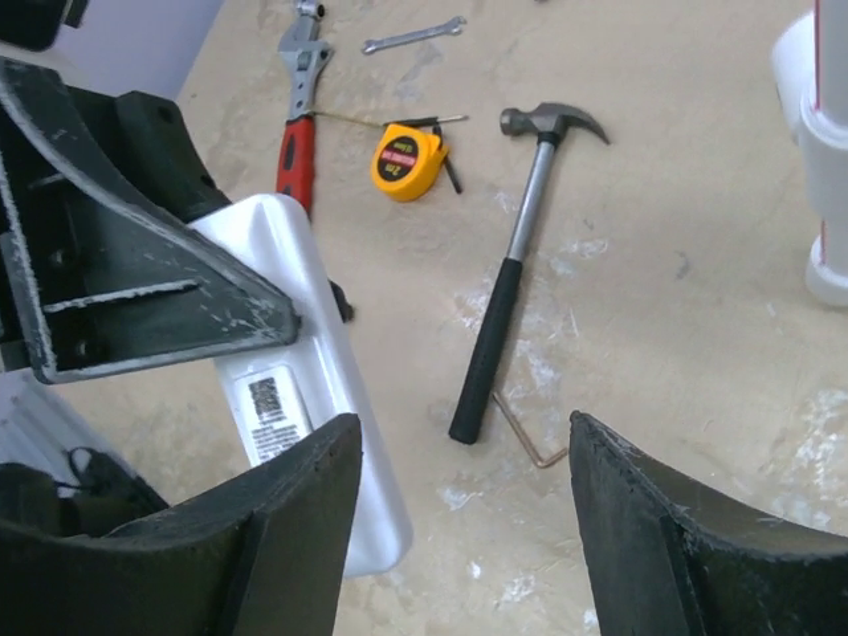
left or right of the jaws: the yellow tape measure Answer: Compared with the jaws, the yellow tape measure is off to the left.
Sideways distance, fingertips to the hammer? Answer: The side offset from the fingertips to the hammer works out to 5.6 cm to the right.
The hammer — how far ahead of the fingertips along the approach axis? Answer: To be level with the hammer, the gripper must still advance 29.4 cm.
Looking down the gripper's axis, how far ahead of the tips is the yellow tape measure? Answer: The approach depth from the fingertips to the yellow tape measure is about 32.5 cm.
